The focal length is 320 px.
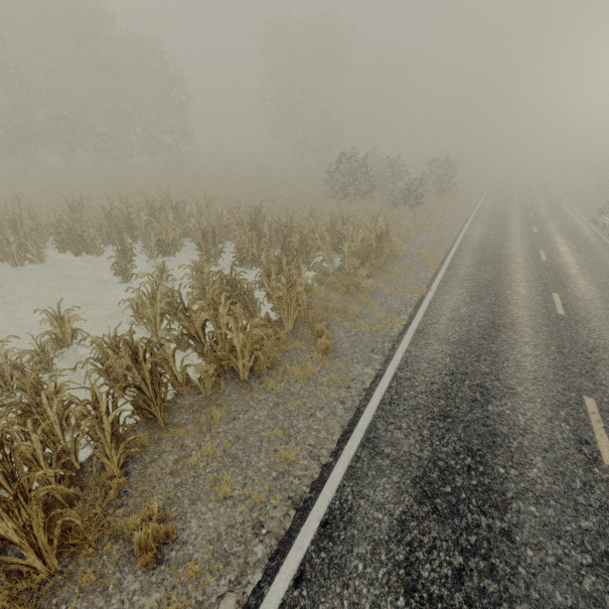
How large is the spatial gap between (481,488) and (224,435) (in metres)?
4.00

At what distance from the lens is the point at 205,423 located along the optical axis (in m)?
5.68

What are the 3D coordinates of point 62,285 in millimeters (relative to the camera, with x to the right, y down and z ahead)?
(-8601, -697, 11345)

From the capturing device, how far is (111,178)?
2781 centimetres

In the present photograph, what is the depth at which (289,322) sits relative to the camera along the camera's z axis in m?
8.35

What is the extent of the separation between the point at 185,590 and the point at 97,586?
99 centimetres

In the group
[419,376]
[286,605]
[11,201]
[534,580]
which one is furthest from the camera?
[11,201]

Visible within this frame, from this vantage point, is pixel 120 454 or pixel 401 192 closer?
pixel 120 454

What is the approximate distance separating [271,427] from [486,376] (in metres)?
4.67

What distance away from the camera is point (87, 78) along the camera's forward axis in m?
25.4

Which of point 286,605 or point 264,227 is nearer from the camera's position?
point 286,605

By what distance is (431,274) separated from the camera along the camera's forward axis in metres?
12.6

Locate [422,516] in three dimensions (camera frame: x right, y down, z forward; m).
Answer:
(1.55, 2.80, 4.30)

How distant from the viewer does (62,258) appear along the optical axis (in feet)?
42.7

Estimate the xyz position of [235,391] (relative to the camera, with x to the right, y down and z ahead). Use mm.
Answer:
(-1391, 1716, 6422)

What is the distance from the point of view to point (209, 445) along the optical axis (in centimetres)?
518

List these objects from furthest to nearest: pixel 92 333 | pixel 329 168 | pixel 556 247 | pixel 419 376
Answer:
pixel 329 168, pixel 556 247, pixel 92 333, pixel 419 376

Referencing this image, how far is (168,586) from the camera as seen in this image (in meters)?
3.66

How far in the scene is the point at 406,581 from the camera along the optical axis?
367 centimetres

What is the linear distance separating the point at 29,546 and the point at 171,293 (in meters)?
6.11

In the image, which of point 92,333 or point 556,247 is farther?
point 556,247

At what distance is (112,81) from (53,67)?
4.41 meters
